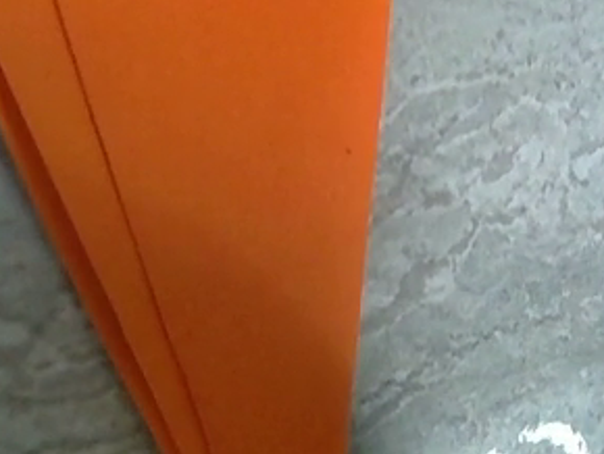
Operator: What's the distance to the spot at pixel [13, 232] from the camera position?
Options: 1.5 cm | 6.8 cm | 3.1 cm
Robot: 6.8 cm
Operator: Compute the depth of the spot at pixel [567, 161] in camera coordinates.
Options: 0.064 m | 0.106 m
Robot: 0.106 m
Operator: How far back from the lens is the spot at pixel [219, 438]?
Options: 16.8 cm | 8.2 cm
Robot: 8.2 cm
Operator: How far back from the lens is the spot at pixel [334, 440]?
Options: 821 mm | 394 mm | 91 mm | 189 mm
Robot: 91 mm
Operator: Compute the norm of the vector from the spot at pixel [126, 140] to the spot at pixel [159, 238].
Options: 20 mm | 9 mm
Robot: 9 mm
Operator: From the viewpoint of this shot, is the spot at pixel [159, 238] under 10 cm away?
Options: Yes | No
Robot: Yes
